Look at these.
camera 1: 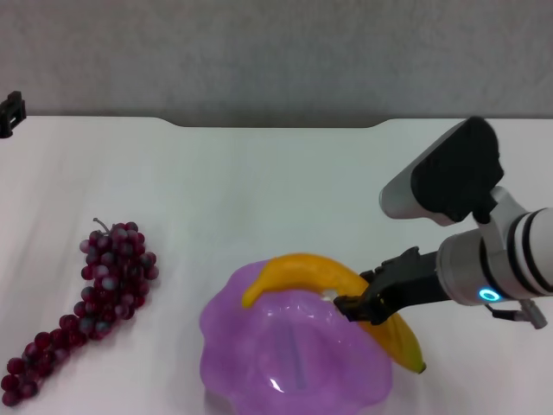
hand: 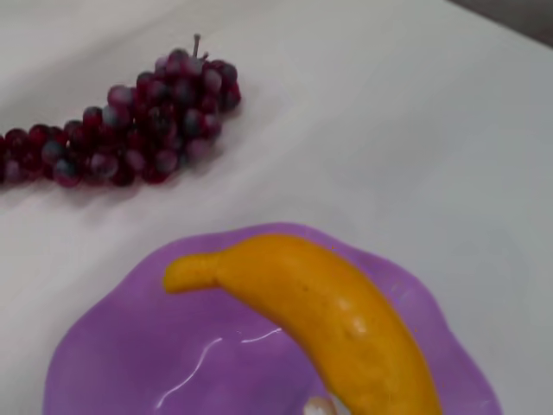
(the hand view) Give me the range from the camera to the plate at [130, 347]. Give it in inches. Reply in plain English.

Looking through the camera, the plate at [130, 347] is about 11.7 in away.

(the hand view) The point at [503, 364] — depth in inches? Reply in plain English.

Measured from the camera, the point at [503, 364] is 12.3 in away.

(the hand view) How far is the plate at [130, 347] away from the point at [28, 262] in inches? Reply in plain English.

In the real scene, the plate at [130, 347] and the point at [28, 262] are separated by 4.8 in, point to point.

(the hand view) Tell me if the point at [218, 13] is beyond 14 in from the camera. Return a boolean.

True

